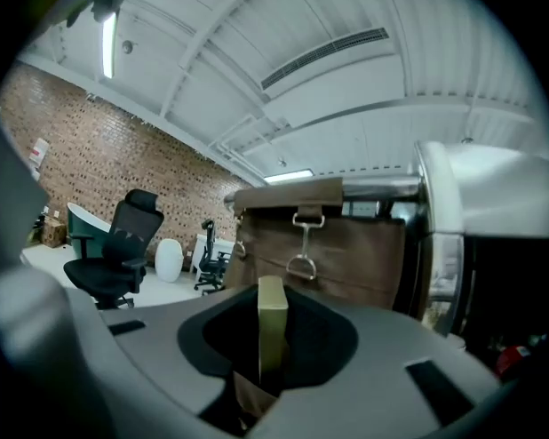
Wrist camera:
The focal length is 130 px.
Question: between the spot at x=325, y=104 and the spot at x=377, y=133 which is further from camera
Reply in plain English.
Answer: The spot at x=377, y=133 lies farther out.

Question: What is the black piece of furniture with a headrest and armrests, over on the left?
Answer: Chair

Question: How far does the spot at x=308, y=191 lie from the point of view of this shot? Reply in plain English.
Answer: Approximately 13 centimeters.

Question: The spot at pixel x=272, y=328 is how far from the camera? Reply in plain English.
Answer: Depth: 8 centimeters.

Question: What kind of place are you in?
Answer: You are in an indoor, office-like room with a brick-patterned wall and a white ceiling.

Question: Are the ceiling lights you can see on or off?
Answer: They are on.

